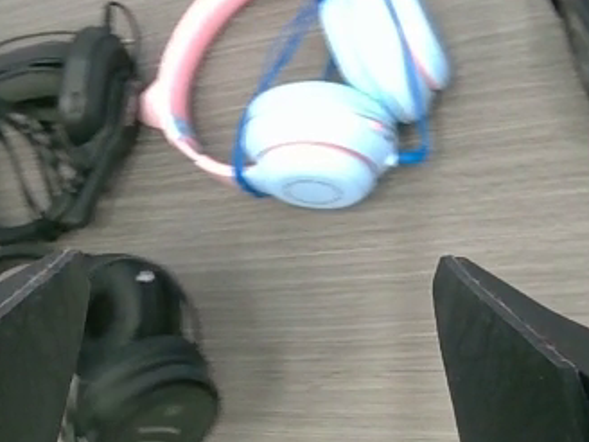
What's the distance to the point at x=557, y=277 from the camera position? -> 15 inches
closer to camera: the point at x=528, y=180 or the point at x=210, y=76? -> the point at x=528, y=180
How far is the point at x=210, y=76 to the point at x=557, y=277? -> 11 inches
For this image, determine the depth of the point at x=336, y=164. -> 15 inches
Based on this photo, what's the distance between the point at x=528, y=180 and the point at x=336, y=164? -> 4 inches
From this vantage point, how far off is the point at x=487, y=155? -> 16 inches
